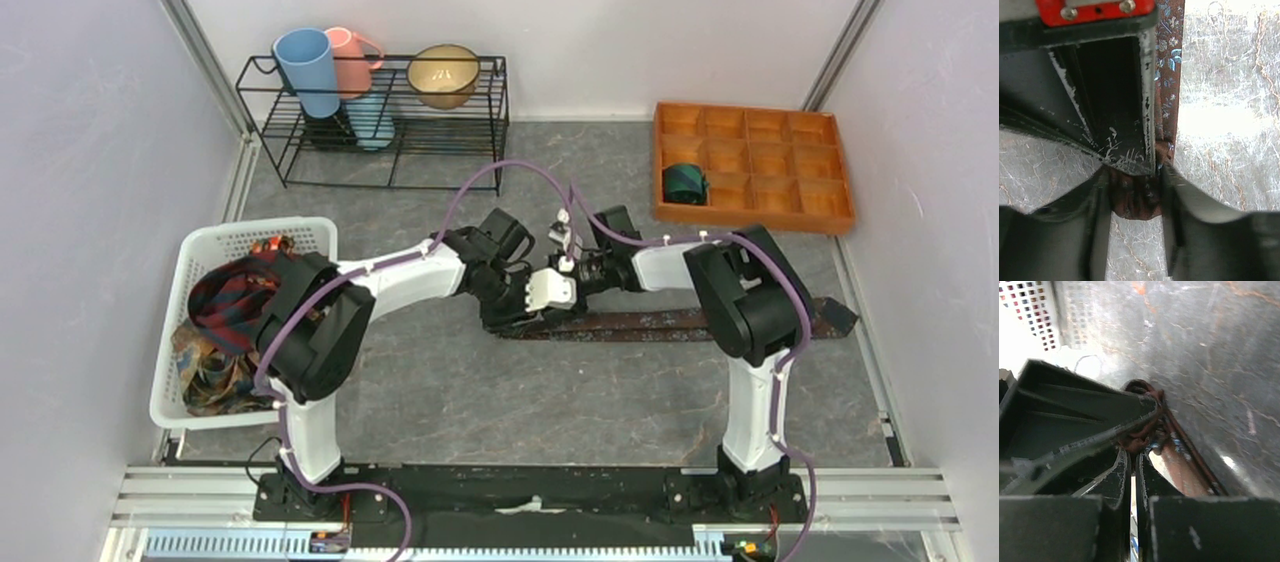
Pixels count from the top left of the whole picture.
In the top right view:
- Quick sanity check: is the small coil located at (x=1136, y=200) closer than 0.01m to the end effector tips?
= no
